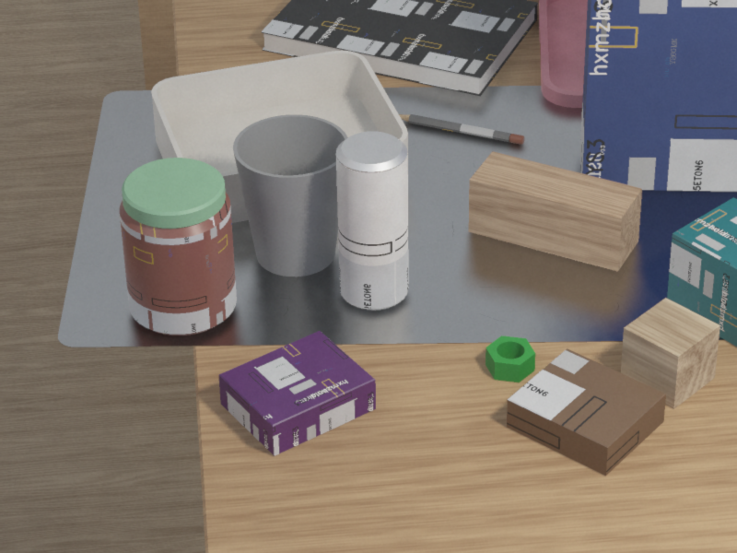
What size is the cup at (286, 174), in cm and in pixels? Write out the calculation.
True span ≈ 12.6 cm
Opposite edges: (276, 274), (293, 114)
Apparent span = sqrt((293 - 276)^2 + (274 - 114)^2) = 161 px
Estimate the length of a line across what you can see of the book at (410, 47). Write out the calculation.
True span ≈ 23.0 cm
Opposite edges: (263, 47), (515, 47)
Apparent span = 515 - 263 = 252 px
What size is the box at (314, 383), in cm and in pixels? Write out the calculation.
True span ≈ 9.5 cm
Opposite edges: (236, 419), (357, 364)
Apparent span = sqrt((357 - 236)^2 + (419 - 364)^2) = 133 px
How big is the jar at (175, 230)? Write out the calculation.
True span ≈ 13.3 cm
Opposite edges: (171, 158), (183, 334)
Apparent span = sqrt((183 - 171)^2 + (334 - 158)^2) = 176 px
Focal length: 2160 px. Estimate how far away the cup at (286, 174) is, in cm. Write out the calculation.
Distance = focal length * true span / apparent span = 2160 * 12.6 / 161 = 169.0 cm
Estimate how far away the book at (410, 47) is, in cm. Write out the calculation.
Distance = focal length * true span / apparent span = 2160 * 23.0 / 252 = 197.1 cm
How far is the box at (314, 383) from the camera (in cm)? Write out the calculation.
Distance = focal length * true span / apparent span = 2160 * 9.5 / 133 = 154.3 cm
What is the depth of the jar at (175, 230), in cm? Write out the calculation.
Distance = focal length * true span / apparent span = 2160 * 13.3 / 176 = 163.2 cm
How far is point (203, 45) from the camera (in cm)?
198.8
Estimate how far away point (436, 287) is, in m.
1.680
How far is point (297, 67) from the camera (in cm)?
187.7
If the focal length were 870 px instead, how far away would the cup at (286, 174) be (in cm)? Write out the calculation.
Distance = focal length * true span / apparent span = 870 * 12.6 / 161 = 68.1 cm
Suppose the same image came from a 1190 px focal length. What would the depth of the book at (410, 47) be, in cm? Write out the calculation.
Distance = focal length * true span / apparent span = 1190 * 23.0 / 252 = 108.6 cm
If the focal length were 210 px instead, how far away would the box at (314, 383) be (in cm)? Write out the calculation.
Distance = focal length * true span / apparent span = 210 * 9.5 / 133 = 15.0 cm
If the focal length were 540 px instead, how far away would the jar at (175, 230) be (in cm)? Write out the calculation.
Distance = focal length * true span / apparent span = 540 * 13.3 / 176 = 40.8 cm
